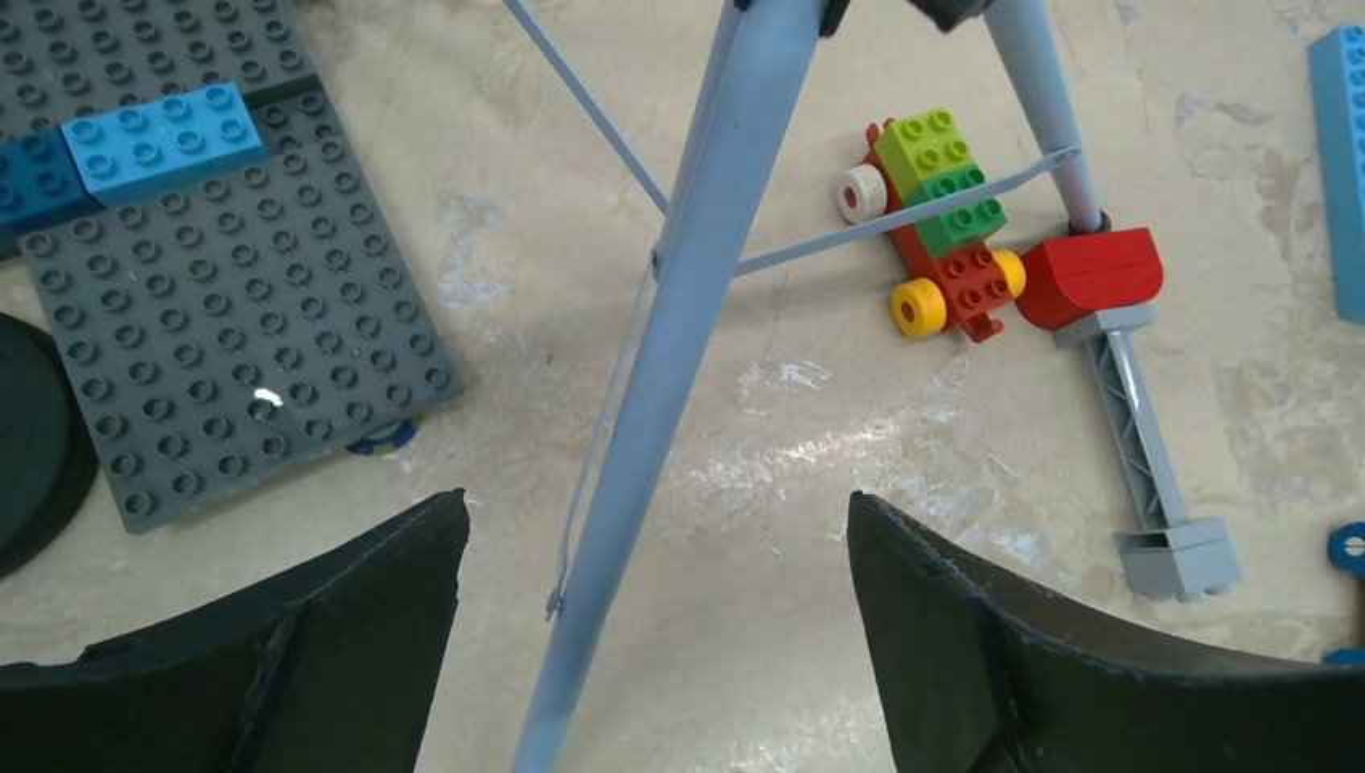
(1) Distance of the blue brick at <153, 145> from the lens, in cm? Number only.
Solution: 27.0
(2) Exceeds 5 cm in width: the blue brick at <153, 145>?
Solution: Nope
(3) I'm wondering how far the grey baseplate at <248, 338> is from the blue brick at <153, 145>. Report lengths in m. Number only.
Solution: 0.085
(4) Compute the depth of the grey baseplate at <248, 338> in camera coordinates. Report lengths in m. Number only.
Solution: 0.270
